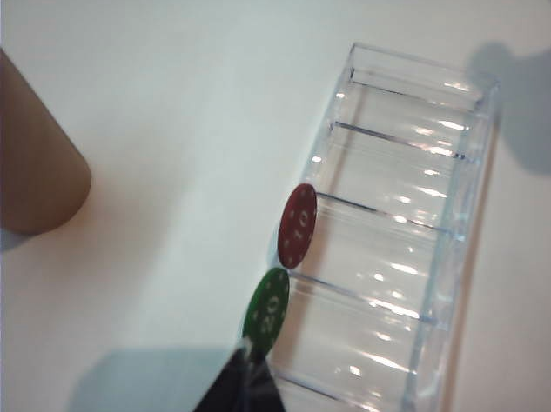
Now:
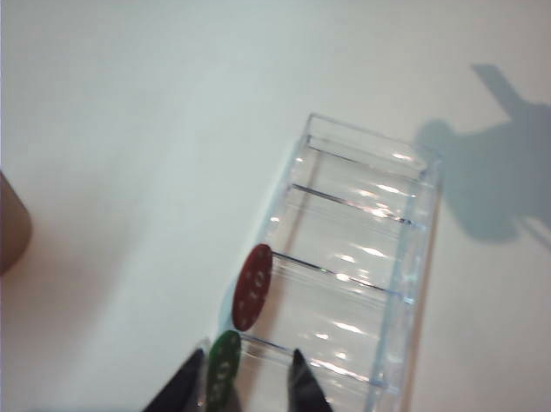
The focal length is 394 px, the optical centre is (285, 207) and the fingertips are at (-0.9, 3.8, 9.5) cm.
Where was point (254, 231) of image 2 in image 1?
[297, 173]
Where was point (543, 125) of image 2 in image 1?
out of view
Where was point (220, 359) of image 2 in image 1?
[269, 293]
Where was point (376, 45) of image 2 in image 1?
out of view
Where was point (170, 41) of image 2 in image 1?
out of view
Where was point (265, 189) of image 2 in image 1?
[307, 129]
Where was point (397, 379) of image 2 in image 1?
[447, 316]
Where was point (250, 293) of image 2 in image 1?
[294, 232]
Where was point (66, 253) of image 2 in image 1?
[122, 197]
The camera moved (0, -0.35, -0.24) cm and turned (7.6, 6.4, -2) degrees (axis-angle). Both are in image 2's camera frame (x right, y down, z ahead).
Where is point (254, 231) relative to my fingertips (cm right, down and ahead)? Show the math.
Match in image 1: (297, 173)
Lens distortion: small
Without the rotation = (297, 173) rotated by (-7.6, -6.4, 2) degrees = (253, 225)
Disparity in y = 225 - 231 = -6 px, too small to triangulate
Estimated depth: about 20.8 cm
Right of the camera = (x - centre x) * depth / focal length = (254 - 285) * 20.8 / 394 = -1.6 cm
Down from the camera = (y - centre y) * depth / focal length = (231 - 207) * 20.8 / 394 = 1.3 cm
Offset = (right, down, depth) - fingertips = (-1.6, 1.3, 20.8) - (-0.9, 3.8, 9.5) = (-0.7, -2.5, 11.3) cm
Would the fingertips close on that exact spot? no
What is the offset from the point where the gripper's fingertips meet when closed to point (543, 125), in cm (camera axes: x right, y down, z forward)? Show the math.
Match in image 1: out of view, so can't triangulate
Estimated depth: about 26.3 cm
Right of the camera = (x - centre x) * depth / focal length = (543 - 285) * 26.3 / 394 = 17.2 cm
Down from the camera = (y - centre y) * depth / focal length = (125 - 207) * 26.3 / 394 = -5.5 cm
Offset = (right, down, depth) - fingertips = (17.2, -5.5, 26.3) - (-0.9, 3.8, 9.5) = (18.1, -9.3, 16.8) cm
Would the fingertips close on that exact spot? no
